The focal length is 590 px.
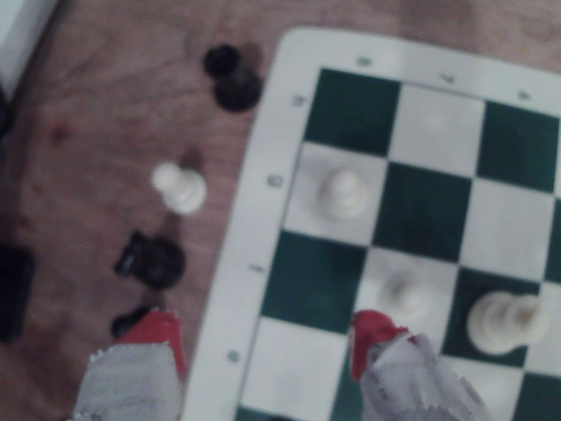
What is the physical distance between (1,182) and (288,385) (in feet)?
0.58

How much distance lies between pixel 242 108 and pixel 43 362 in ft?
0.49

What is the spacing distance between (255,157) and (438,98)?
3.34 inches

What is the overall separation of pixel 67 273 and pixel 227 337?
0.08 metres

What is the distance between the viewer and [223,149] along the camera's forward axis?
0.844 feet

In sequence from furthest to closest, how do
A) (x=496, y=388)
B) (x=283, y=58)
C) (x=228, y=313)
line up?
(x=283, y=58), (x=228, y=313), (x=496, y=388)

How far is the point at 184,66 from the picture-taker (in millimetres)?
271

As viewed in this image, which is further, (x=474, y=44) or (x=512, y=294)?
(x=474, y=44)

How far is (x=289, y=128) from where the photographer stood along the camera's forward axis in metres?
0.26

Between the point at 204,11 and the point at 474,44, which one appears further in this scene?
the point at 204,11

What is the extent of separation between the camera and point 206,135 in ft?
0.85

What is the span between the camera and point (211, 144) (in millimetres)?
259

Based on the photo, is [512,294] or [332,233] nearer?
[512,294]

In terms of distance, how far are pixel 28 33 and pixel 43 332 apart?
17.9 centimetres

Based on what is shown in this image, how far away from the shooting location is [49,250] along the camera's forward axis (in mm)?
259

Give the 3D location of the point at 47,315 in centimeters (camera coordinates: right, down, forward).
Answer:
(-10.9, 4.9, 25.1)

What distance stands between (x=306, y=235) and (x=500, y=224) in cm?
8.2

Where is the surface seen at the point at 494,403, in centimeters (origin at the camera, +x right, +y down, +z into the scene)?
(8.6, 7.9, 21.4)

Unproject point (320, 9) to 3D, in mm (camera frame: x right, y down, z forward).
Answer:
(19, -96, 268)

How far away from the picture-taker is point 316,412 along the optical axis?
0.736 feet

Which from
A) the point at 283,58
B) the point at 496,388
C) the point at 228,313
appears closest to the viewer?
the point at 496,388

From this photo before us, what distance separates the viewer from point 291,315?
235mm

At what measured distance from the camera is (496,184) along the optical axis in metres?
0.23
